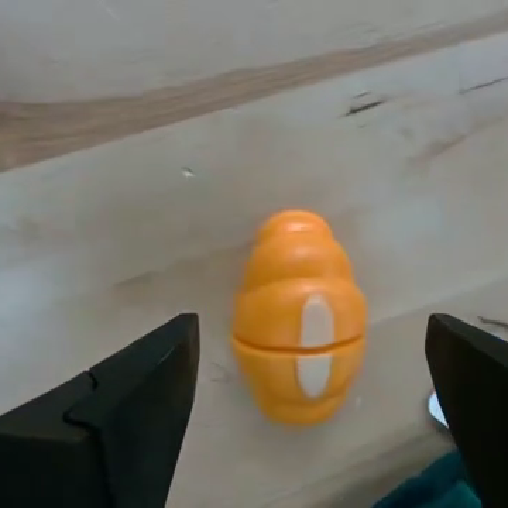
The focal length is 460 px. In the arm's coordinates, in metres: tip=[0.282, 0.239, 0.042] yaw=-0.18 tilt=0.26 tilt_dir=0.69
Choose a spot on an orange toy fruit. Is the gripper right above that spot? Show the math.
Orange toy fruit: pixel (298, 340)
Going straight down, the gripper lands at: (303, 313)
Error right in the picture ≈ -0.002 m
Error up in the picture ≈ -0.007 m
Picture right, in the arm's axes = (cos(yaw), sin(yaw)) = (cos(-0.18), sin(-0.18)) = (0.984, -0.179)
Picture up, in the arm's axes = (-sin(yaw), cos(yaw)) = (0.179, 0.984)
Move = error right × picture right + error up × picture up = -0.002 × (0.984, -0.179) + (-0.007) × (0.179, 0.984) = (-0.003, -0.007) m
Goal = tip + move = (0.282, 0.239) + (-0.003, -0.007) = (0.279, 0.232) m
Distance to move = √((-0.003)² + (-0.007)²) = 0.008 m
Lined up (within 0.02 m)? 0.008 < 0.02, so yes
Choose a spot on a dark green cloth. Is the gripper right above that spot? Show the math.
Dark green cloth: pixel (436, 487)
Going straight down, the gripper lands at: (303, 313)
Error right in the picture ≈ 0.054 m
Error up in the picture ≈ -0.073 m
Picture right, in the arm's axes = (cos(yaw), sin(yaw)) = (cos(-0.18), sin(-0.18)) = (0.984, -0.179)
Picture up, in the arm's axes = (-sin(yaw), cos(yaw)) = (0.179, 0.984)
Move = error right × picture right + error up × picture up = 0.054 × (0.984, -0.179) + (-0.073) × (0.179, 0.984) = (0.040, -0.081) m
Goal = tip + move = (0.282, 0.239) + (0.040, -0.081) = (0.322, 0.158) m
Distance to move = √(0.040² + (-0.081)²) = 0.090 m
Lined up (within 0.02 m)? 0.090 ≥ 0.02, so no
